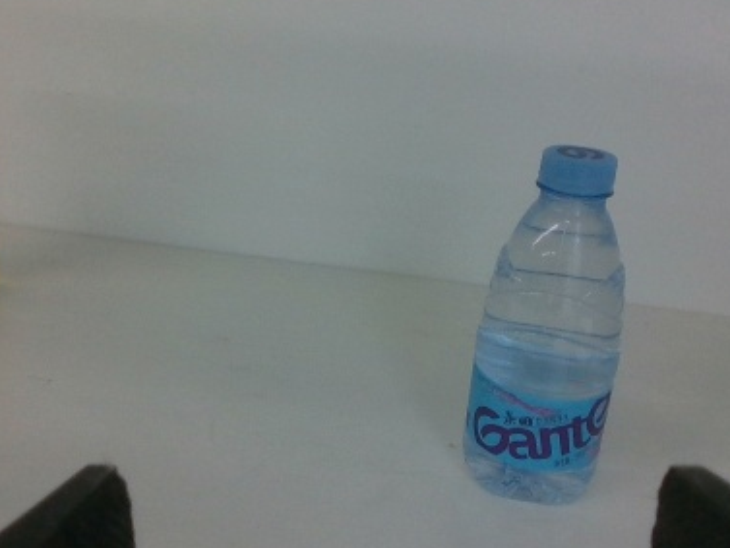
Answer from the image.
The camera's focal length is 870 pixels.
the blue cap, width
[millimetres] No need to be exact.
29
